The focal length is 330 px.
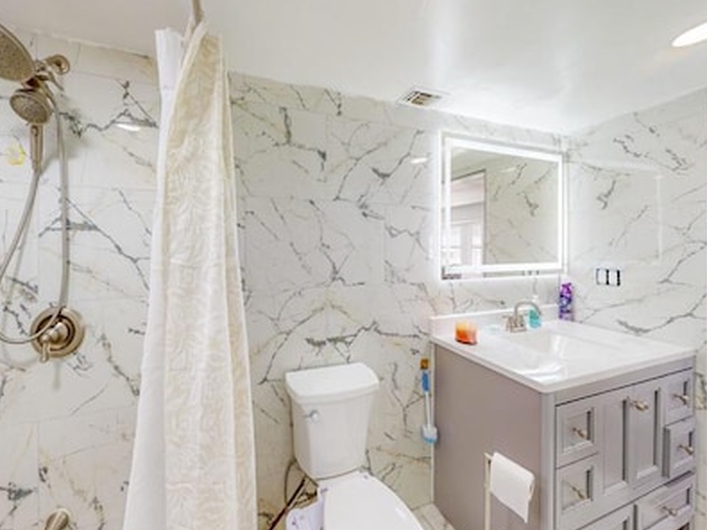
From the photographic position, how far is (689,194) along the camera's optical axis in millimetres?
1874

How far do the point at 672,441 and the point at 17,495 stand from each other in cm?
257

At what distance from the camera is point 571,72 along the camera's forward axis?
154 cm

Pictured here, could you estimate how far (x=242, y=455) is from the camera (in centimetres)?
90

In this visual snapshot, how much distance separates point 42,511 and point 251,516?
0.77m

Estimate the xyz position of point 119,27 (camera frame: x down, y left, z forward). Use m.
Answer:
(-0.81, 0.81, 0.92)

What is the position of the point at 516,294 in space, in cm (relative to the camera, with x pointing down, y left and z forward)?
(15, -89, 218)

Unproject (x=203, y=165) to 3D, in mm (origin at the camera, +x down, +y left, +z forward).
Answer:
(-263, 407, 775)

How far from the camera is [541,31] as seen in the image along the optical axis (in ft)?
4.00

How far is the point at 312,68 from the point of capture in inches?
51.5

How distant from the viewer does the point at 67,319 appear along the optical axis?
97 cm

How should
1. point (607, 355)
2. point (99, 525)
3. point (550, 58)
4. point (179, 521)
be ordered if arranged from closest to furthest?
point (179, 521) < point (99, 525) < point (550, 58) < point (607, 355)

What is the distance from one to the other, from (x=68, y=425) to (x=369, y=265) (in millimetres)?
1355

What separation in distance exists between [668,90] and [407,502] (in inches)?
92.7

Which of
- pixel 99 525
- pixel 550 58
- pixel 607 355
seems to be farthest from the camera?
pixel 607 355

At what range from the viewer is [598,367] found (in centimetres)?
151

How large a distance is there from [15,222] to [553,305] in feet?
9.07

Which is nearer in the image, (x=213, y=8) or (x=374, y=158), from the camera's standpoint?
(x=213, y=8)

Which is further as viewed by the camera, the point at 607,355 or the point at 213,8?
the point at 607,355

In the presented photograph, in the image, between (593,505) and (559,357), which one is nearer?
(593,505)

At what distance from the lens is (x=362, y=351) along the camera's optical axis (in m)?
1.65

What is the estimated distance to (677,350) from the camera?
6.10ft

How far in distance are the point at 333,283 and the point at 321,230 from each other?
0.85ft
